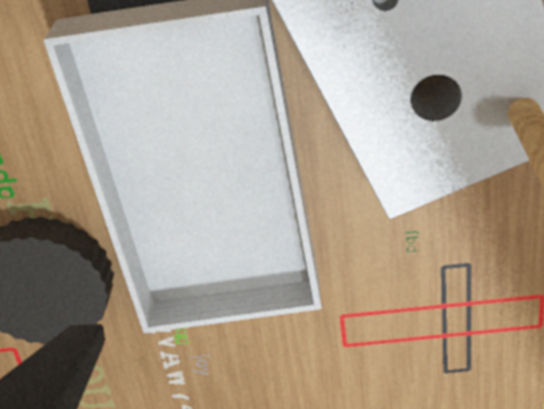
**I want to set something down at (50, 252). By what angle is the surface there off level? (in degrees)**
0°

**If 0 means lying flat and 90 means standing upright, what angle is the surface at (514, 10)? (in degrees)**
0°

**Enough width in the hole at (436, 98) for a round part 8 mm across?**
yes

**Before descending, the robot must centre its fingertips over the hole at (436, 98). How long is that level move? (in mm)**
41 mm

